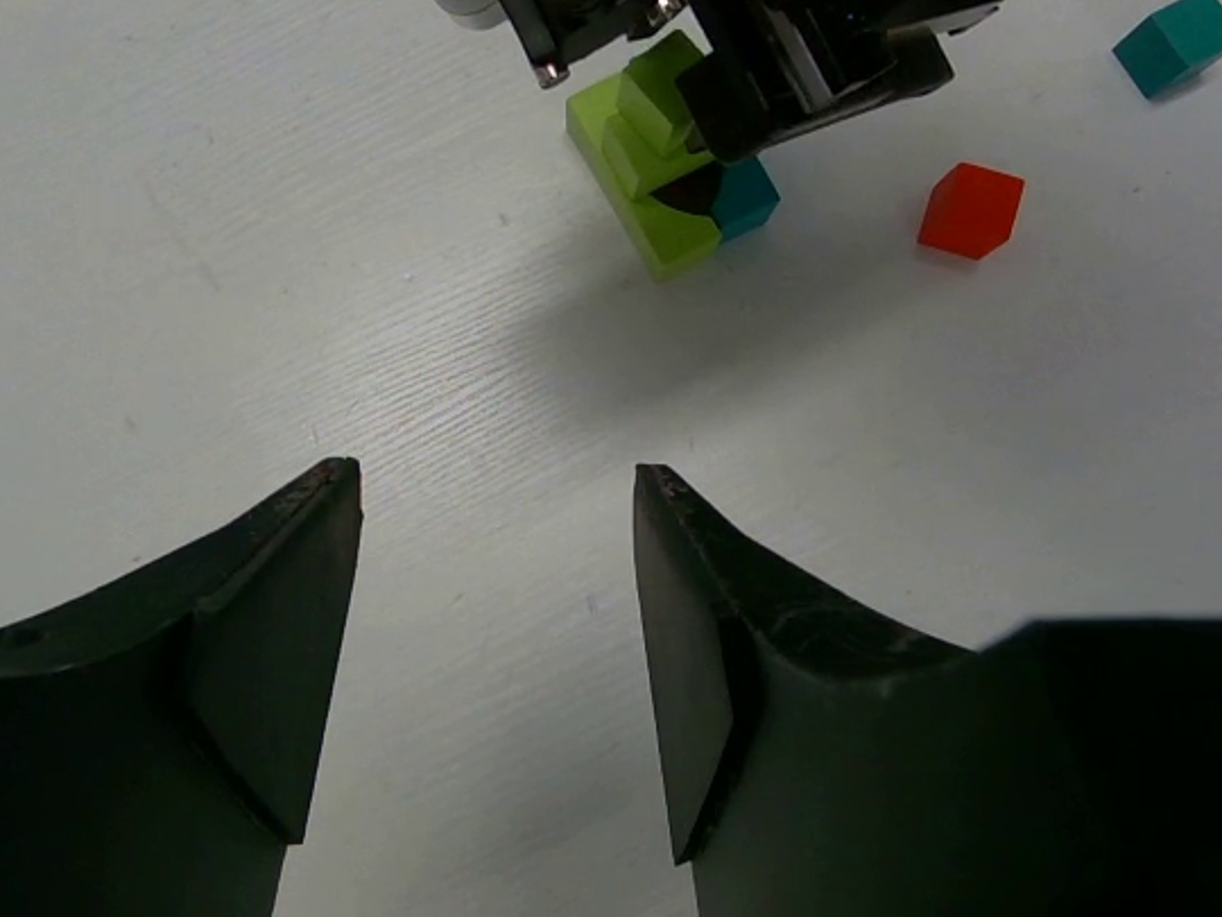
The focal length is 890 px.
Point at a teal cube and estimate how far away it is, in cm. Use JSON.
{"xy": [1186, 35], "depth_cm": 32.8}
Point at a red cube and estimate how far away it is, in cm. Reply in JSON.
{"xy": [976, 202], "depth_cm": 32.0}
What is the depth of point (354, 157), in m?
0.363
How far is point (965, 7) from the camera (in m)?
0.193
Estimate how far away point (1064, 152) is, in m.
0.347
